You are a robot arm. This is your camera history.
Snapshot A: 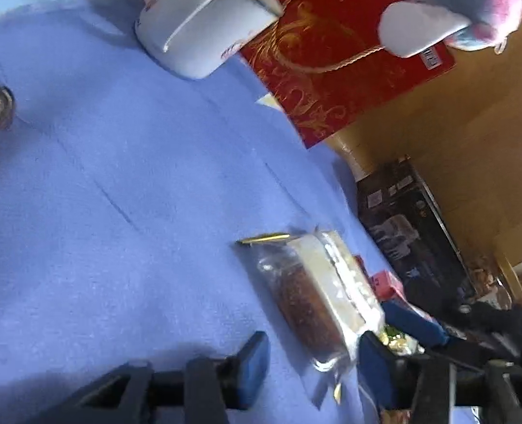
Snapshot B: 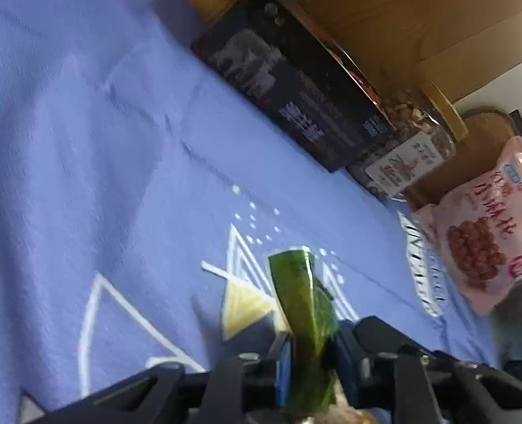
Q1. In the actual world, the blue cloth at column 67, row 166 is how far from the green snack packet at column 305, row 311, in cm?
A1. 11.4 cm

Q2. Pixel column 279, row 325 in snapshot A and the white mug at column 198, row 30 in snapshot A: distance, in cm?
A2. 19.8 cm

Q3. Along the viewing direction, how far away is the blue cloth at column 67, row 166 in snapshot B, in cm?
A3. 13.4 cm

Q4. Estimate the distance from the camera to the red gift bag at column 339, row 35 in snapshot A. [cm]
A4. 32.8 cm

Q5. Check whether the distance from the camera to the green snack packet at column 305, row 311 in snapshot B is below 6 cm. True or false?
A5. False

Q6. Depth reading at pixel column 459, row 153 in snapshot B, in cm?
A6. 47.6 cm

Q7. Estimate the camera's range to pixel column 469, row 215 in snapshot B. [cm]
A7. 47.6 cm

